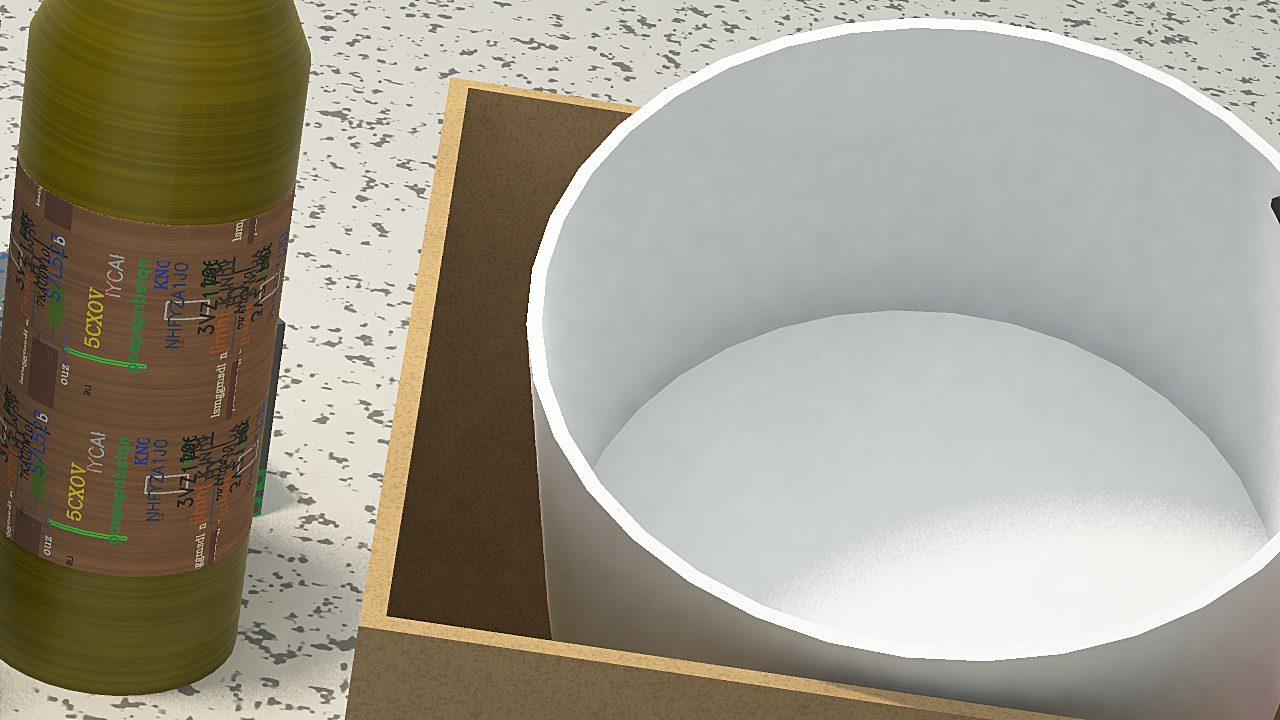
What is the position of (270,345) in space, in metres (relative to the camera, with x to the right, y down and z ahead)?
(-0.103, -0.004, 1.017)

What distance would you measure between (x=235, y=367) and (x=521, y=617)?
0.107 metres

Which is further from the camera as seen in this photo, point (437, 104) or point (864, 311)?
point (437, 104)

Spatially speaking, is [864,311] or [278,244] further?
[278,244]

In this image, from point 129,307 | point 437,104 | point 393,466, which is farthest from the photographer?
point 437,104

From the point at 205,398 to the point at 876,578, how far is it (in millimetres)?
260

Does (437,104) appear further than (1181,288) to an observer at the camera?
Yes

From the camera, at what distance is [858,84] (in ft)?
2.625

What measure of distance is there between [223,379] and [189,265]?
0.131ft

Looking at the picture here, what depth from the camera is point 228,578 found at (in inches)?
41.03

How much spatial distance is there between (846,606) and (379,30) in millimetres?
730

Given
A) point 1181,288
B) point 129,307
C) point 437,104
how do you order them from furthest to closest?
1. point 437,104
2. point 129,307
3. point 1181,288

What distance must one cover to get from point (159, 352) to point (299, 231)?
1.096ft

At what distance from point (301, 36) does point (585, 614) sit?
284 millimetres

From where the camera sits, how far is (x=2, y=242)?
50.05 inches

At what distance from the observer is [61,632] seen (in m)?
1.027

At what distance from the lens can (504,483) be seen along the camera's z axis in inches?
37.63

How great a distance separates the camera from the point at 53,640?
1029 mm

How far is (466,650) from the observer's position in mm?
679

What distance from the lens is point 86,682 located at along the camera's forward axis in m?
1.033

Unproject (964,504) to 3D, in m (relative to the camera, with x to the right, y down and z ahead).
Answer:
(0.073, 0.033, 0.821)

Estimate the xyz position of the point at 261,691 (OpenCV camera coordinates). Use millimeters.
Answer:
(-109, 95, 1050)

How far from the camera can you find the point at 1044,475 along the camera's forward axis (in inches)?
32.52
